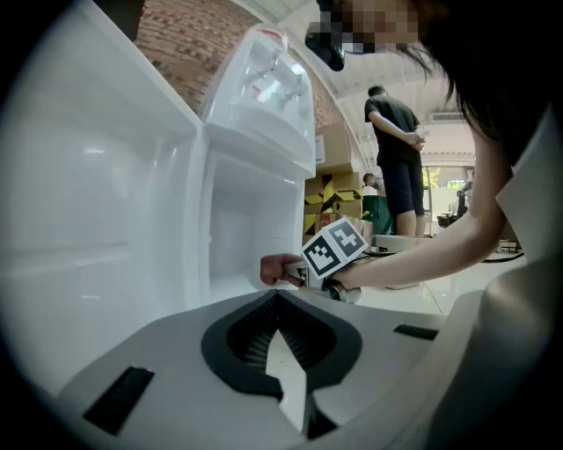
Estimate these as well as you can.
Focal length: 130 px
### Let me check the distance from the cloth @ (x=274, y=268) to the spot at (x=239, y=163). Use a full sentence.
The cloth @ (x=274, y=268) and the spot at (x=239, y=163) are 26.3 centimetres apart.

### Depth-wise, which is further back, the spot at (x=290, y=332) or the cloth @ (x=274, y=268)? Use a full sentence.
Between the spot at (x=290, y=332) and the cloth @ (x=274, y=268), the greater distance from the camera belongs to the cloth @ (x=274, y=268).

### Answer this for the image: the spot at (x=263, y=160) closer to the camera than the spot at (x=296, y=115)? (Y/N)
Y

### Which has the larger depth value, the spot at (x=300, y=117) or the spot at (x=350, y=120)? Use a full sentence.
Checking the spot at (x=300, y=117) against the spot at (x=350, y=120), the farther from the camera turns out to be the spot at (x=350, y=120).

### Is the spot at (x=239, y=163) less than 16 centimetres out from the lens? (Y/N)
N

